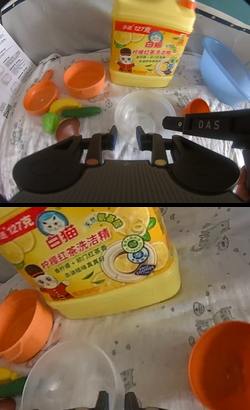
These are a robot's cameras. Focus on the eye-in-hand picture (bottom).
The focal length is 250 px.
How far back from the lens is the point at 193,336? Answer: 213 millimeters
What's the distance from my viewpoint to the point at 134,238? Answer: 190 millimeters
In terms of distance to the camera, which is greater: the point at 95,208 or the point at 124,376? Answer: the point at 124,376
